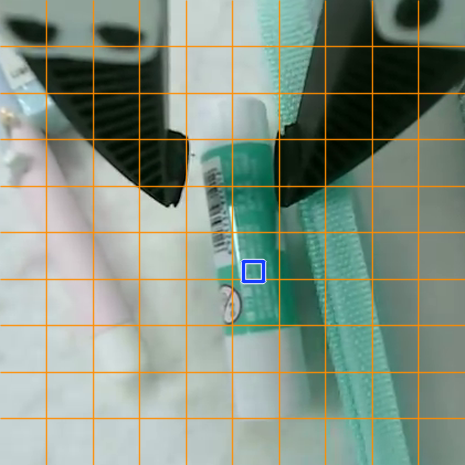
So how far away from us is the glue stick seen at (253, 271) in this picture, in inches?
Roughly 5.4 inches from the viewpoint.
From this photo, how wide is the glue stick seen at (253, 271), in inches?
About 0.8 inches across.
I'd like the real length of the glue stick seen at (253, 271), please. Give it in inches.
Roughly 3.5 inches.
